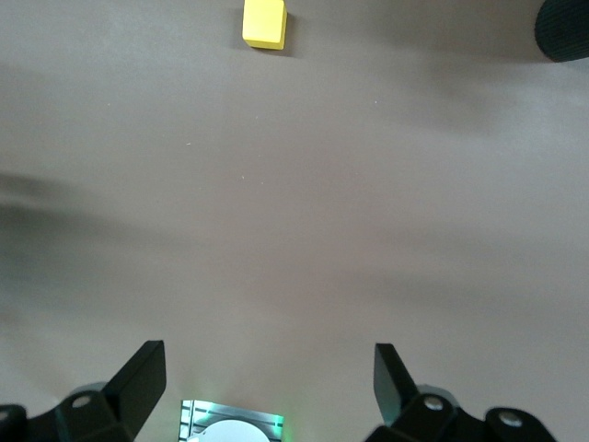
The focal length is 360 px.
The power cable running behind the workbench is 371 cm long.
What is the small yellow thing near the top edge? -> A plain block
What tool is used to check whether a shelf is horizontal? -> A spirit level
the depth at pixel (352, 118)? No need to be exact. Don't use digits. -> Fifty-two centimetres
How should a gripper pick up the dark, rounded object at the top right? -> Grip it gently around its sides
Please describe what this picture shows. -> Two black gripper fingers reach in from the bottom over a smooth grey surface, with a yellow block and a dark rounded object near the top and a shiny item with a white round part at the bottom.
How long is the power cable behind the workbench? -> 371 cm
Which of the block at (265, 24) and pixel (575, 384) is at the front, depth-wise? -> The block at (265, 24)
